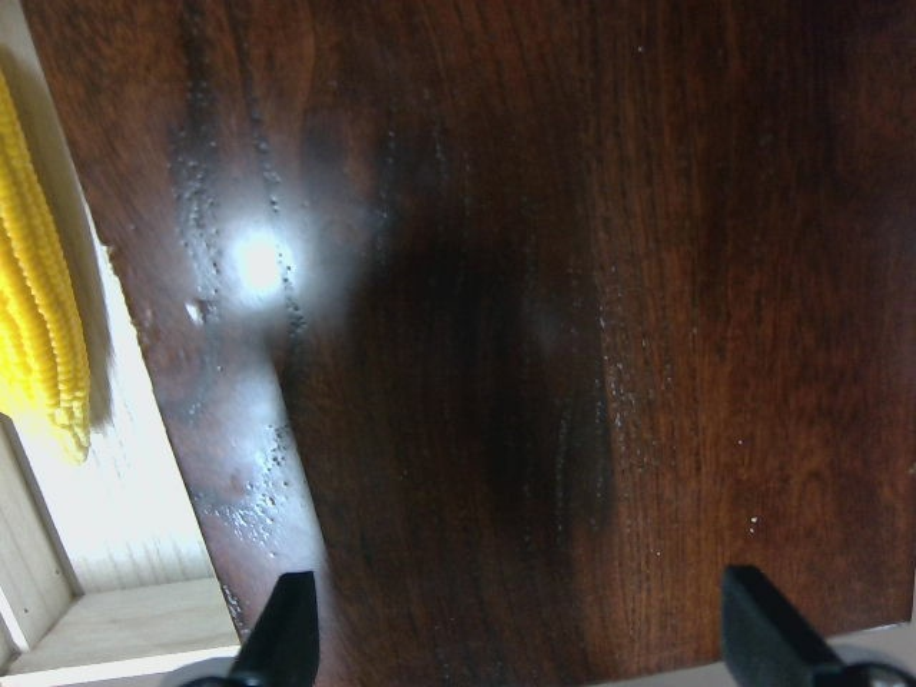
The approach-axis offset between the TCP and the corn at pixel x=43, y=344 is 101 mm.
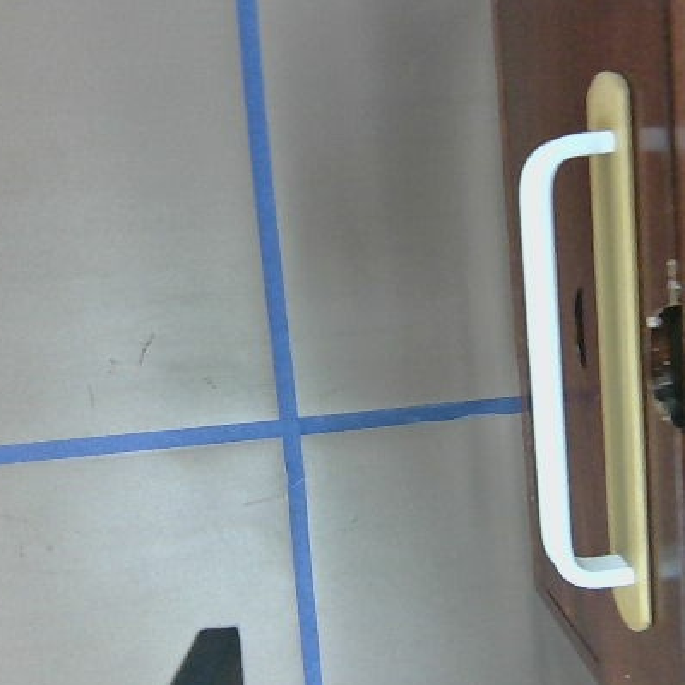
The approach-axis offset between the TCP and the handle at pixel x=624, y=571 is 132 mm.
